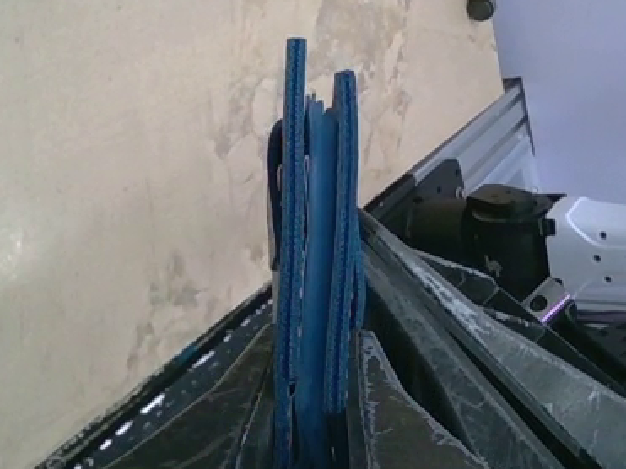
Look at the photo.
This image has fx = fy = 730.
What is the depth value of the surface at (80, 161)? No need to be exact.
Answer: Along the camera's viewing axis, the surface at (80, 161) is 0.40 meters out.
The surface at (476, 5) is how far from the surface at (402, 24)? No need to be exact.
Answer: From the surface at (402, 24) to the surface at (476, 5) it is 0.14 meters.
Say whether the surface at (71, 461) sits closer to the lens than the surface at (402, 24) does. Write 1 for yes and 0 for no.
Answer: 1
Please estimate how far the surface at (80, 161) lies from the surface at (71, 461). No need to be exact.
Answer: The Euclidean distance from the surface at (80, 161) to the surface at (71, 461) measures 0.16 meters.
What distance separates the surface at (172, 274) from the camera? No need to be exact.
Answer: The surface at (172, 274) sits 0.46 meters from the camera.
Depth estimate for the surface at (422, 88), please. No need to be exact.
Answer: Relative to the camera, the surface at (422, 88) sits at a depth of 0.69 meters.
distance from camera to the surface at (21, 7)? No need to be exact.
Answer: The range from the camera to the surface at (21, 7) is 0.37 meters.
Need depth of the surface at (476, 5) from the camera. No need to be exact.
Answer: The scene depth at the surface at (476, 5) is 0.75 meters.
